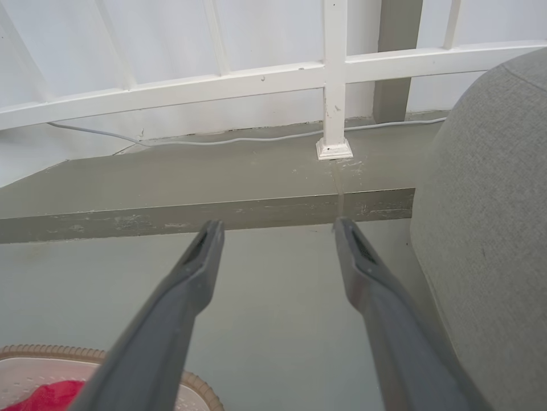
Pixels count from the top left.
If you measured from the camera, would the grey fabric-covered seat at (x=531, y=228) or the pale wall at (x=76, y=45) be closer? the grey fabric-covered seat
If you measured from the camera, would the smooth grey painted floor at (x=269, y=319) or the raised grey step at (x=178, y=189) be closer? the smooth grey painted floor
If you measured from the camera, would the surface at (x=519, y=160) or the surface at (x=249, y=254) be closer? the surface at (x=519, y=160)
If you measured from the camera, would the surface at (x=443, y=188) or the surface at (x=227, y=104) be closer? the surface at (x=443, y=188)
